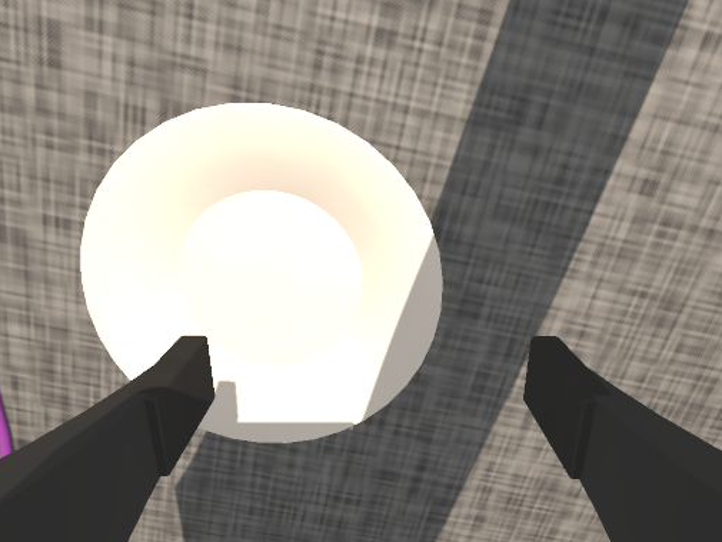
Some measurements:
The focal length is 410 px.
The range from the camera to the surface at (544, 293) is 7.1 in.
From the plate located at (265, 268) to the surface at (544, 293) it is 4.8 in.
The depth of the surface at (249, 403) is 7.3 in.
The distance between the camera and the surface at (684, 232) comes out to 6.8 in.
